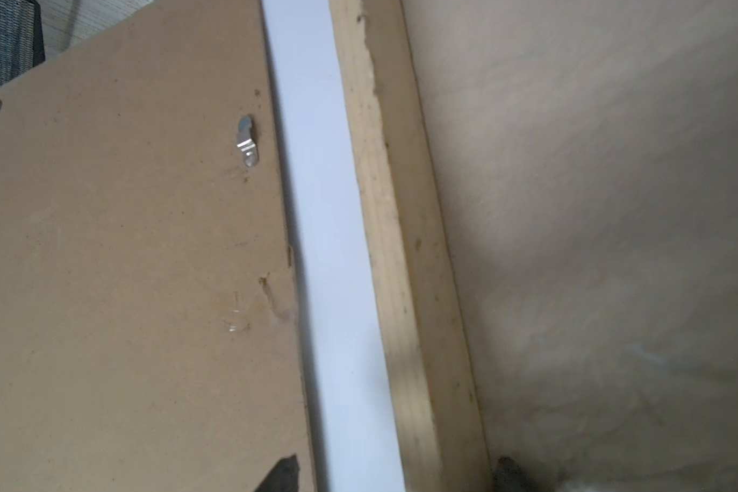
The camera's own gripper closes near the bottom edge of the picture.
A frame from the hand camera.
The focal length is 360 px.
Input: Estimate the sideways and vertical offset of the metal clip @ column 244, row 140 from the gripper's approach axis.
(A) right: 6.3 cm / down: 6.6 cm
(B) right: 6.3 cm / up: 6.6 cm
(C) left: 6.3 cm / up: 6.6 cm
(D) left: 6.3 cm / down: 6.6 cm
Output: C
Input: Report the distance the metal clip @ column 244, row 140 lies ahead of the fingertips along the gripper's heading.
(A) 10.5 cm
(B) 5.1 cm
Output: A
